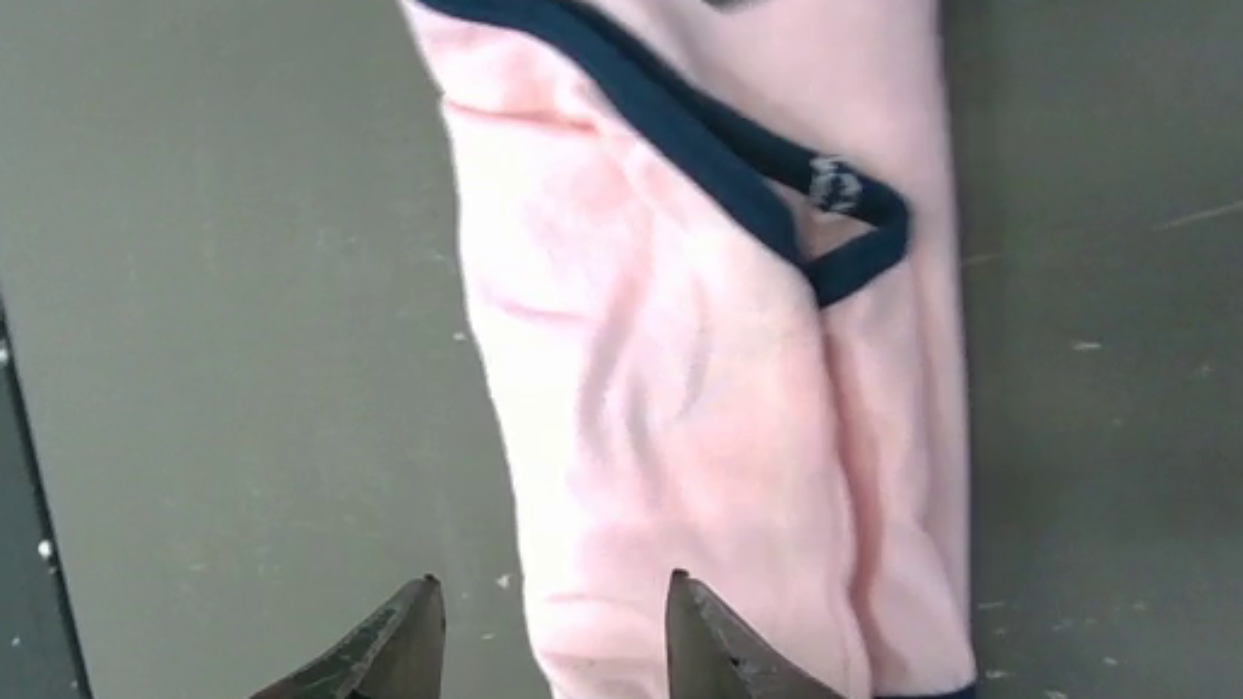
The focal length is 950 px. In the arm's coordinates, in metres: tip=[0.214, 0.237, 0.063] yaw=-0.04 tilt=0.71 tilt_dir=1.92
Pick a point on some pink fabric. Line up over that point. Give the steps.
Pink fabric: at (735, 435)
Spot straight below the gripper: (612, 540)
Error right in the image ≈ 0.023 m
Error up in the image ≈ 0.023 m
Image right, in the arm's axes = (cos(yaw), sin(yaw)) = (cos(-0.04), sin(-0.04)) = (0.999, -0.040)
Image up, in the arm's axes = (-sin(yaw), cos(yaw)) = (0.040, 0.999)
Move = error right × image right + error up × image up = 0.023 × (0.999, -0.040) + 0.023 × (0.040, 0.999) = (0.024, 0.022) m
Goal = tip + move = (0.214, 0.237) + (0.024, 0.022) = (0.238, 0.259) m
Length of the move = √(0.024² + 0.022²) = 0.033 m
Lined up already (within 0.02 m)? 0.033 ≥ 0.02, so no
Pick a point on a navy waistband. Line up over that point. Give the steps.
Navy waistband: at (731, 153)
Spot straight below the gripper: (612, 540)
Error right in the image ≈ 0.021 m
Error up in the image ≈ 0.070 m
Image right, in the arm's axes = (cos(yaw), sin(yaw)) = (cos(-0.04), sin(-0.04)) = (0.999, -0.040)
Image up, in the arm's axes = (-sin(yaw), cos(yaw)) = (0.040, 0.999)
Move = error right × image right + error up × image up = 0.021 × (0.999, -0.040) + 0.070 × (0.040, 0.999) = (0.024, 0.069) m
Goal = tip + move = (0.214, 0.237) + (0.024, 0.069) = (0.238, 0.306) m
Length of the move = √(0.024² + 0.069²) = 0.073 m
Lined up already (within 0.02 m)? 0.073 ≥ 0.02, so no
